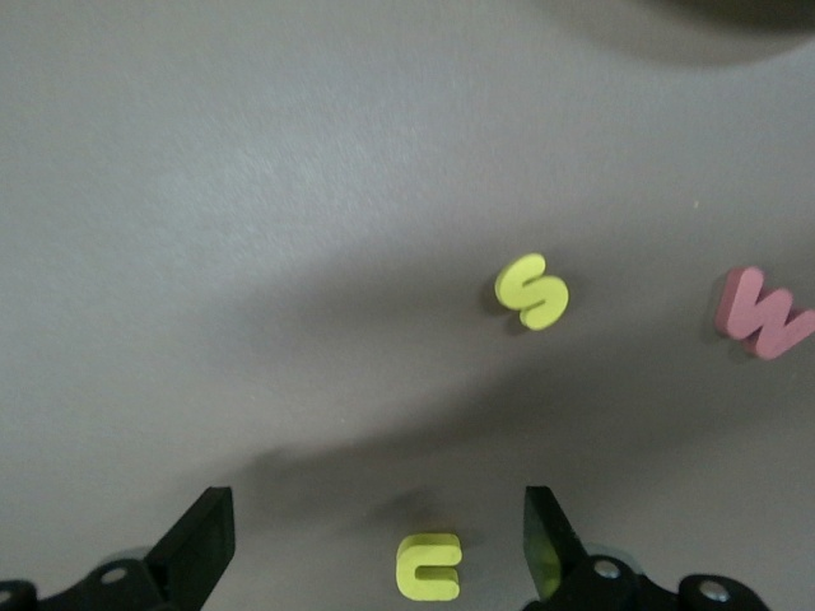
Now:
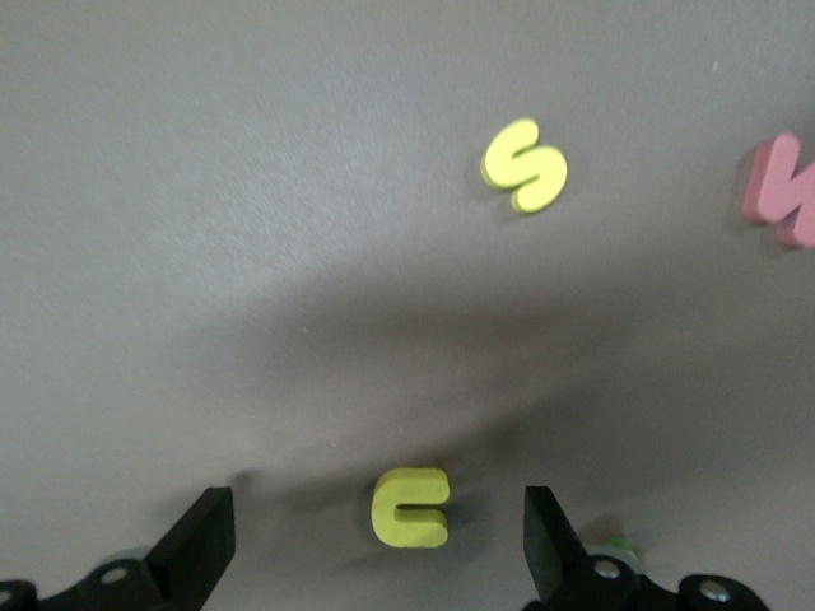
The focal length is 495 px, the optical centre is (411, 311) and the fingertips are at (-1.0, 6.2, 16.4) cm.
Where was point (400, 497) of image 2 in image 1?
[421, 560]
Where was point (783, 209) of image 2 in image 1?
[748, 329]
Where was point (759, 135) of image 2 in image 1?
[732, 263]
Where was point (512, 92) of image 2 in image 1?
[524, 226]
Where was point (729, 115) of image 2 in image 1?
[706, 246]
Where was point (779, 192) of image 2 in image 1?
[746, 314]
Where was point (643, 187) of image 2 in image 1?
[632, 306]
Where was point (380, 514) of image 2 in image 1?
[403, 573]
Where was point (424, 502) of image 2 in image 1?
[441, 564]
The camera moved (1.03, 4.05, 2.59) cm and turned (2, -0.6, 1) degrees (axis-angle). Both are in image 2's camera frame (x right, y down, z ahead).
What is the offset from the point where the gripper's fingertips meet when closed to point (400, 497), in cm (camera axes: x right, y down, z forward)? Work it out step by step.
Same point in image 1: (421, 560)
Lens distortion: small
Without the rotation = (421, 560) rotated by (-2, 0.6, -1) degrees = (431, 582)
Disparity in y = 582 − 497 = 85 px
Pixels from centre = 582 − 311 = 271 px
Depth = (focal length × move down − pixels from centre × move ahead) ÷ disparity = (495 × 4.05 − 271 × 2.59) ÷ 85 = (2004.75 − 701.89) ÷ 85 = 1302.86 ÷ 85 = 15.3 cm
Right of the camera = (x − centre x) × depth ÷ focal length = (400 − 411) × 15.3 ÷ 495 = -0.3 cm
Down from the camera = (y − centre y) × depth ÷ focal length = (497 − 311) × 15.3 ÷ 495 = 5.7 cm
From the fingertips = (right, down, depth) − fingertips = (-0.3, 5.7, 15.3) − (-1.0, 6.2, 16.4) = (0.7, -0.5, -1.1) cm
Between the fingers? yes
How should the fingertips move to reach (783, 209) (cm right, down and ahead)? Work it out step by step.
Same point in image 1: (748, 329)
Lens distortion: small
Without the rotation = (748, 329) rotated by (-2, 0.6, -1) degrees = (757, 341)
Disparity in y = 341 − 209 = 132 px
Pixels from centre = 341 − 311 = 30 px
Depth = (focal length × move down − pixels from centre × move ahead) ÷ disparity = (495 × 4.05 − 30 × 2.59) ÷ 132 = (2004.75 − 77.7) ÷ 132 = 1927.05 ÷ 132 = 14.6 cm
Right of the camera = (x − centre x) × depth ÷ focal length = (783 − 411) × 14.6 ÷ 495 = 11.0 cm
Down from the camera = (y − centre y) × depth ÷ focal length = (209 − 311) × 14.6 ÷ 495 = -3.0 cm
From the fingertips = (right, down, depth) − fingertips = (11.0, -3.0, 14.6) − (-1.0, 6.2, 16.4) = (12.0, -9.2, -1.8) cm
Between the fingers? no
